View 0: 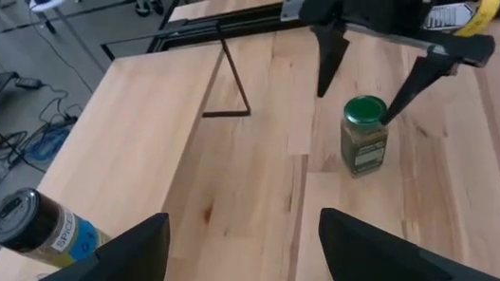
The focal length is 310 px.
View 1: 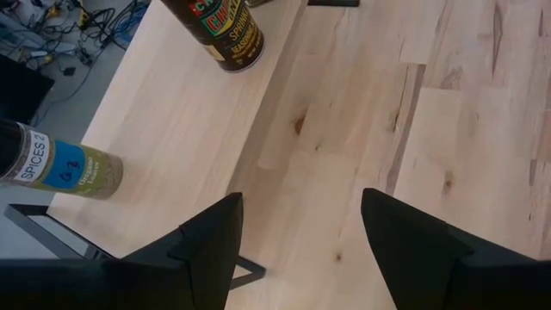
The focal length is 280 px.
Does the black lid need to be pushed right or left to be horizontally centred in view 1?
right
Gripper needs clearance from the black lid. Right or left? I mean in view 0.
right
